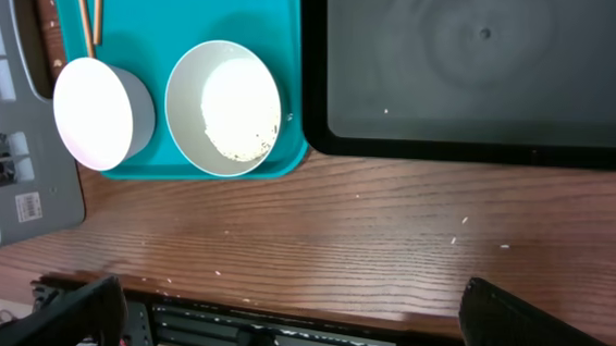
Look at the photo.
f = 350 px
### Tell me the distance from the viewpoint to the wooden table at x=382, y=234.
About 33 cm.

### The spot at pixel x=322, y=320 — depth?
About 38 cm.

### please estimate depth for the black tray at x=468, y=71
About 28 cm.

